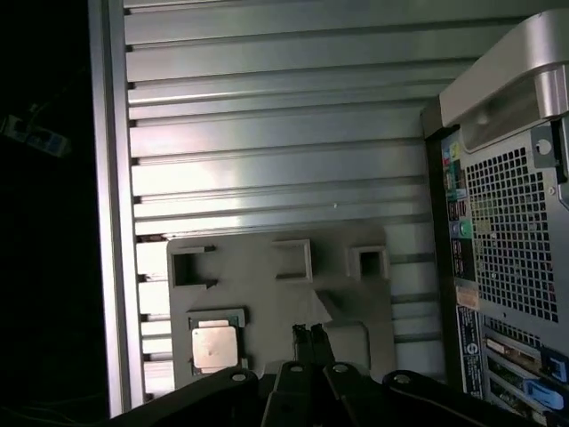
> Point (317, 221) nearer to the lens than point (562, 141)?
No
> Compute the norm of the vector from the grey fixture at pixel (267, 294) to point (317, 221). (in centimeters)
About 8.8 centimetres
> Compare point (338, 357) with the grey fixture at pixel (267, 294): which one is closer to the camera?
Point (338, 357)
